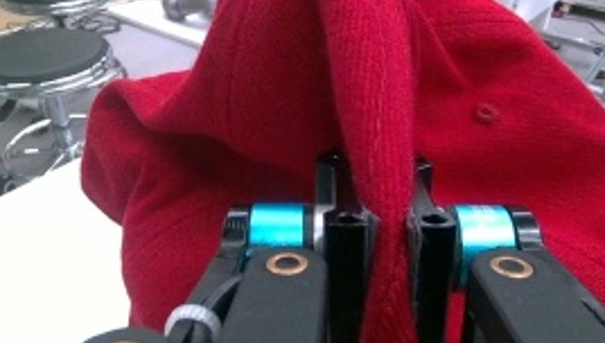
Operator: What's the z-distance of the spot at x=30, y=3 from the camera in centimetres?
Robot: It's 147.0 centimetres away.
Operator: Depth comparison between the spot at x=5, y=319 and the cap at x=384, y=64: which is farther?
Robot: The spot at x=5, y=319 lies farther out.
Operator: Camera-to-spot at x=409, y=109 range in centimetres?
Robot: The depth is 9.7 centimetres.
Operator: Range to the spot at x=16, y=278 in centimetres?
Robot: About 37.4 centimetres.
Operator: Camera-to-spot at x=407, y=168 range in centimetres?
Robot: It's 9.3 centimetres away.
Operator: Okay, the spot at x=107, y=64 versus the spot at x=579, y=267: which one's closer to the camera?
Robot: The spot at x=579, y=267.
